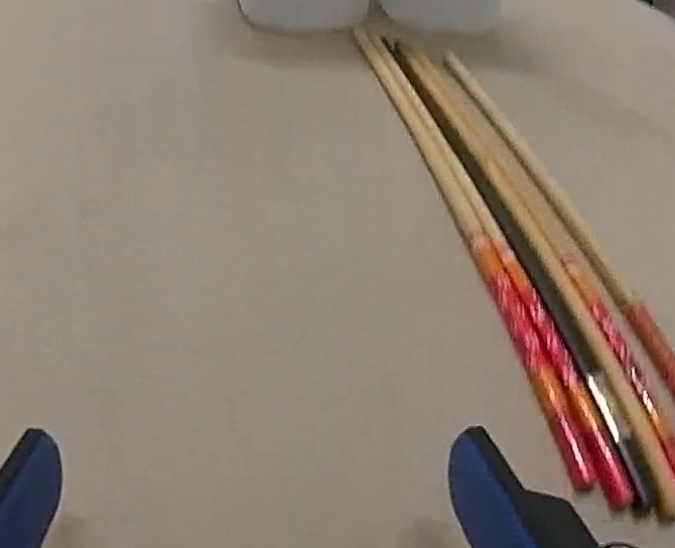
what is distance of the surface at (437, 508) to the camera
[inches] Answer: 5.3
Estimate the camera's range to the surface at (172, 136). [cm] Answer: 21.9
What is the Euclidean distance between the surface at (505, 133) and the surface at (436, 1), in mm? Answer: 99
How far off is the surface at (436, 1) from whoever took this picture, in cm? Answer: 29.5
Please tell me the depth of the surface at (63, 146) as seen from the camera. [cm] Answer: 21.1
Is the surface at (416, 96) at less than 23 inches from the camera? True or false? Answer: true
